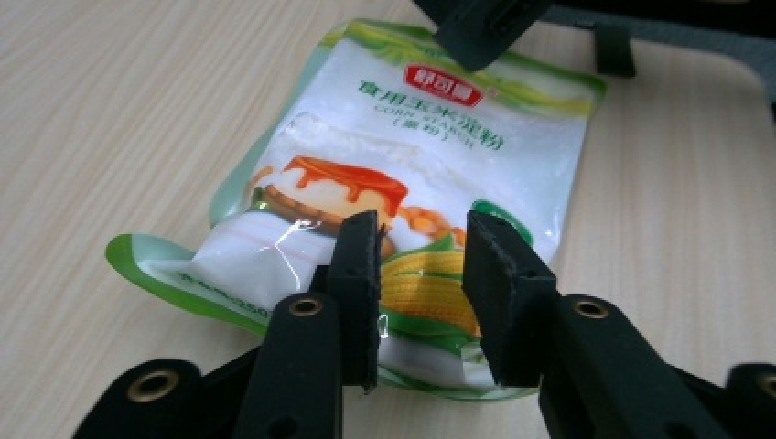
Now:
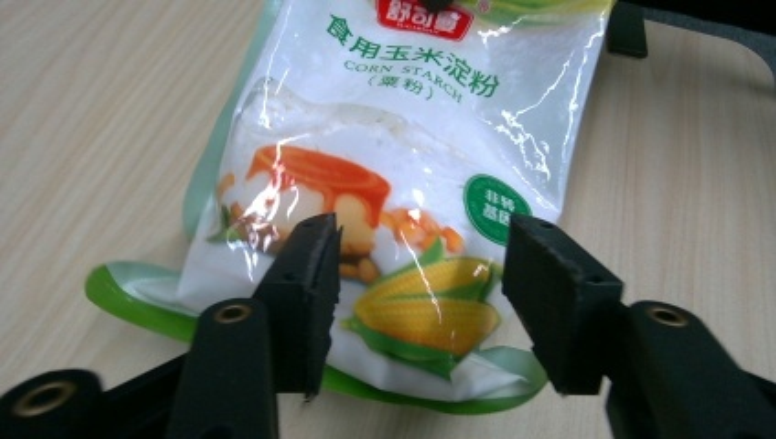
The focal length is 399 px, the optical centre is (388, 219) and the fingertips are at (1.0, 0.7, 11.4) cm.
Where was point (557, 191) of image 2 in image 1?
[553, 225]
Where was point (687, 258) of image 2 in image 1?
[690, 281]
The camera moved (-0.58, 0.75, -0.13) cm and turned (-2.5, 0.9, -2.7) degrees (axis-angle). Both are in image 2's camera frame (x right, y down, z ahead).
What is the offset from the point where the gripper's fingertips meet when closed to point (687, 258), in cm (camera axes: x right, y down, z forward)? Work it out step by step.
Same point in image 1: (690, 281)
Lens distortion: small
With the camera's turn undone = (690, 281) rotated by (2.5, -0.9, 2.7) degrees = (676, 276)
Parallax in y = 276 - 258 = 18 px
Pixels from centre = 276 - 219 = 57 px
Depth = (focal length × move down - pixels from centre × move ahead) / parallax = (399 × 0.75 - 57 × (-0.13)) / 18 = (299.25 - (-7.41)) / 18 = 306.66 / 18 = 17.0 cm
Right of the camera ≈ 12.9 cm
Down from the camera ≈ 1.7 cm
From the fingertips = (right, down, depth) - fingertips = (12.9, 1.7, 17.0) - (1.0, 0.7, 11.4) = (11.9, 1.0, 5.6) cm
Between the fingers? no
